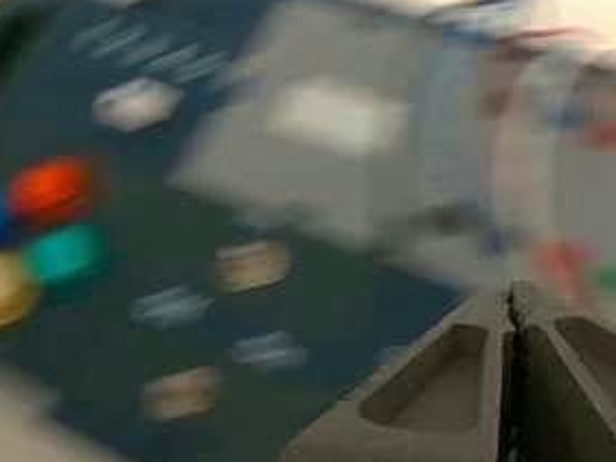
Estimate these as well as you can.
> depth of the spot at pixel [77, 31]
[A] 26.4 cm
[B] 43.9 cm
B
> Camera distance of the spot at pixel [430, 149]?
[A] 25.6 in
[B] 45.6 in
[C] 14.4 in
C
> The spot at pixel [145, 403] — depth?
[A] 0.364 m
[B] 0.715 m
A
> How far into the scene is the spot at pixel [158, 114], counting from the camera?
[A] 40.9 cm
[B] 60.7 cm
A
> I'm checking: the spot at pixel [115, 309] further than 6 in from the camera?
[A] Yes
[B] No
A
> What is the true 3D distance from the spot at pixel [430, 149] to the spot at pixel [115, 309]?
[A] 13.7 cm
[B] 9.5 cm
A
